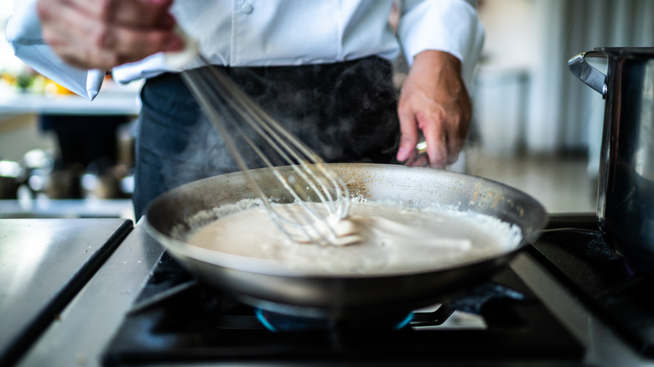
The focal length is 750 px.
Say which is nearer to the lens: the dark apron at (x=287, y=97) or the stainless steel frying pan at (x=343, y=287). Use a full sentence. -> Between the stainless steel frying pan at (x=343, y=287) and the dark apron at (x=287, y=97), the nearer to the camera turns out to be the stainless steel frying pan.
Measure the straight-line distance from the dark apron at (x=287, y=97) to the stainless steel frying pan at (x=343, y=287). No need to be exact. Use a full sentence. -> The estimated distance from the stainless steel frying pan at (x=343, y=287) to the dark apron at (x=287, y=97) is 0.40m.
